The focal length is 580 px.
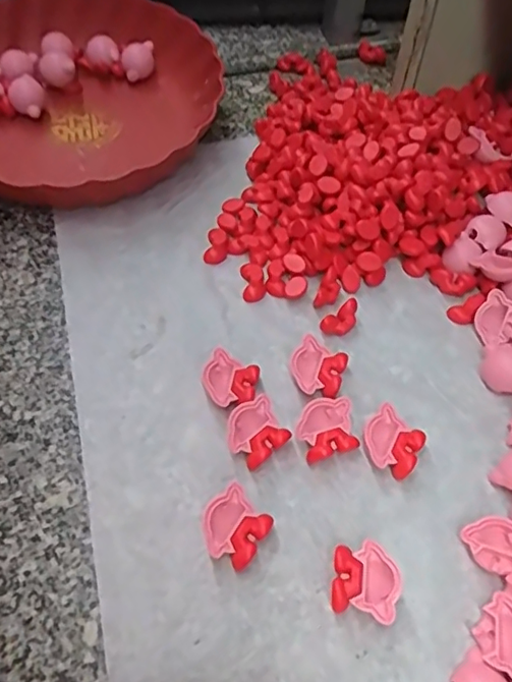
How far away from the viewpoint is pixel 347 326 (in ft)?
1.263

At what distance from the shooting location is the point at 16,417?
13.64 inches

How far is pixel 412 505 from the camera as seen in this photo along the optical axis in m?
0.326

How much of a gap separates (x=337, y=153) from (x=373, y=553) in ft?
0.925

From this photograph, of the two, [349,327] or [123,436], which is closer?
[123,436]

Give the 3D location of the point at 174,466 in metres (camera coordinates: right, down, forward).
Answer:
(-0.047, 0.072, 0.333)

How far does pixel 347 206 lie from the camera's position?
1.360 feet

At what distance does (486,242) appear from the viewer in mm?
406

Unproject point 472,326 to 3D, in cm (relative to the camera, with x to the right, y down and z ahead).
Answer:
(14.7, -1.0, 39.3)

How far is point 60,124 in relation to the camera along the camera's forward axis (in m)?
0.495

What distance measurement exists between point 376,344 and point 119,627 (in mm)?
226

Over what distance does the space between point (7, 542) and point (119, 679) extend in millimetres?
92

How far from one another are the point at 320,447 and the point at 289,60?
40.7 cm

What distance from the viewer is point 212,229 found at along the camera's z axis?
43.0 cm

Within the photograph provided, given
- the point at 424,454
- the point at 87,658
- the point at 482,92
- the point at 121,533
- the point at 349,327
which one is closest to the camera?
the point at 87,658

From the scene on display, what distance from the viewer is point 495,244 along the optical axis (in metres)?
0.406

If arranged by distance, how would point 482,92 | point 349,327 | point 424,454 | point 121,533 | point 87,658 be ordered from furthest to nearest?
1. point 482,92
2. point 349,327
3. point 424,454
4. point 121,533
5. point 87,658

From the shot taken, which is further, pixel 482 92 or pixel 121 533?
pixel 482 92

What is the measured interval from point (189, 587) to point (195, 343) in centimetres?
15.0

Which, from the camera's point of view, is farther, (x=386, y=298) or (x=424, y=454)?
(x=386, y=298)

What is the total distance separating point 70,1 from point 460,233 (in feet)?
1.332

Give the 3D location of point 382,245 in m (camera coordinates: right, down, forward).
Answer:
(0.090, -0.068, 0.410)

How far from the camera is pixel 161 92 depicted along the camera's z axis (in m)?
0.524
